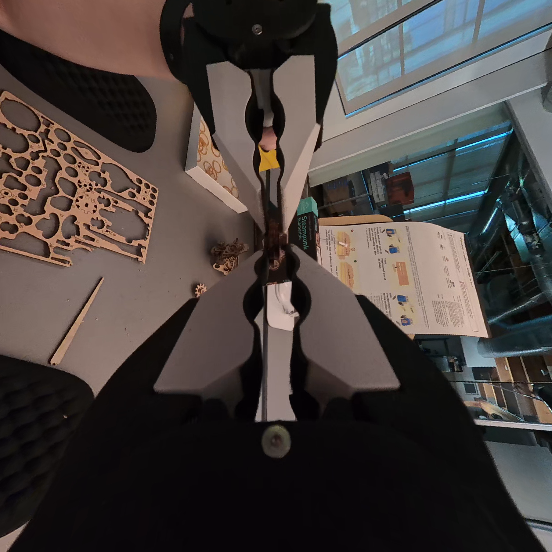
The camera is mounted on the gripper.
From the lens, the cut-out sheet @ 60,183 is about 11.3 inches away.
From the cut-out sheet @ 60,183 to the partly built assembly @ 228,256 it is 10.1 inches.
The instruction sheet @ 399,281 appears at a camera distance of 22.8 inches.
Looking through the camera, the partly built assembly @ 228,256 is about 18.8 inches away.
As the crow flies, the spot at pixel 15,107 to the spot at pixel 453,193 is 232.3 inches.
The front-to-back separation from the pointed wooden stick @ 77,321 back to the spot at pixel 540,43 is 81.8 inches.
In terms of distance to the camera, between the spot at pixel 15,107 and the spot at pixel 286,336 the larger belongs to the spot at pixel 286,336.
